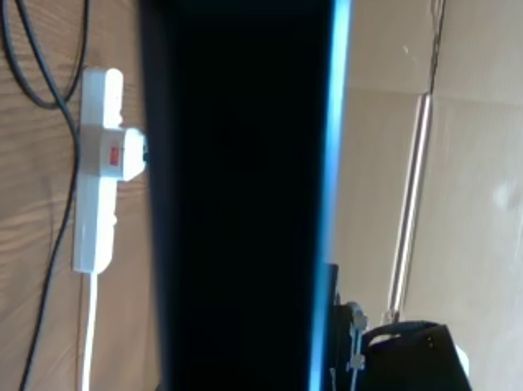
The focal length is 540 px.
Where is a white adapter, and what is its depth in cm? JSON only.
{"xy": [112, 147], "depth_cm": 50.4}
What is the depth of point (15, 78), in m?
0.377
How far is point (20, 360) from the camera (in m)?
0.434
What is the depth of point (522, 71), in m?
0.871
